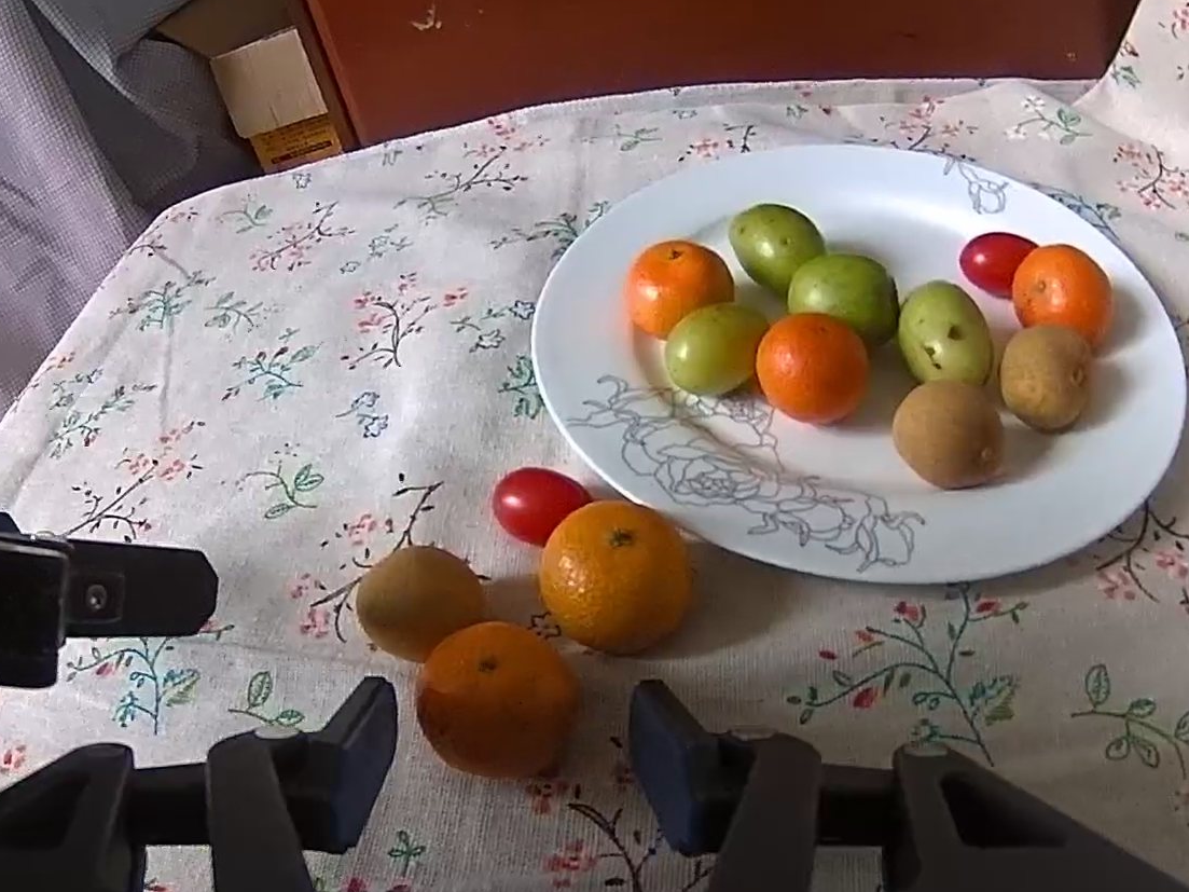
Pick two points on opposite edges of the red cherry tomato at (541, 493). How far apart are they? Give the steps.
Physical size ≈ 2.0 cm
Opposite edges: (503, 528), (563, 474)
Size in pixels = √((563 - 503)² + (528 - 474)²) = 81 px
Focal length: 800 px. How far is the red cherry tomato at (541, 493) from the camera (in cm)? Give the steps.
Depth = focal length · physical size / size in pixels = 800 · 2.0 / 81 = 19.8 cm
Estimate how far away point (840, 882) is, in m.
0.126
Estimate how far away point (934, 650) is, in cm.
15.5
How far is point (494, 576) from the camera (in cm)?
20.4
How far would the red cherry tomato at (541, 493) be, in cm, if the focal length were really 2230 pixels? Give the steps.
Depth = focal length · physical size / size in pixels = 2230 · 2.0 / 81 = 55.1 cm
